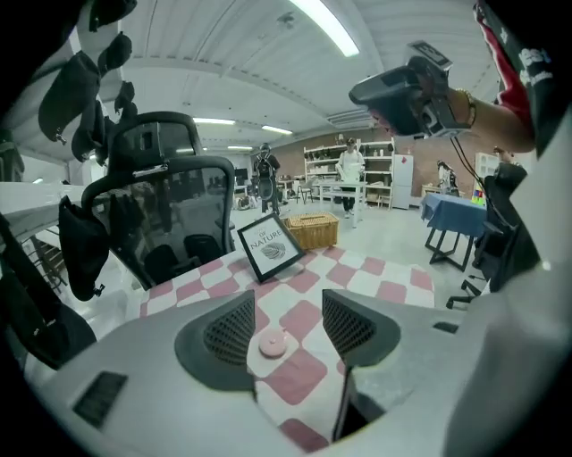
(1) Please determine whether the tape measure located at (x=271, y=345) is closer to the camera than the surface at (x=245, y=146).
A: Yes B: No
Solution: A
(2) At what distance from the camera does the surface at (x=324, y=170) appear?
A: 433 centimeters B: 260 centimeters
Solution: A
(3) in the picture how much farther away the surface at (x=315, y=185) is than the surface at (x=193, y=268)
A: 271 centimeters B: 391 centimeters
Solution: B
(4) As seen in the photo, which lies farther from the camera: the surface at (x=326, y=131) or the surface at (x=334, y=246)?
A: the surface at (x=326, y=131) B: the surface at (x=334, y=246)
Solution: A
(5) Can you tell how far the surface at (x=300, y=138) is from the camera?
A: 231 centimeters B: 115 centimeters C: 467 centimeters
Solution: C
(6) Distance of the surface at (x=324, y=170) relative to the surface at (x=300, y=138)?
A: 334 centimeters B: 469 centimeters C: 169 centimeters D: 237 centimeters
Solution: C
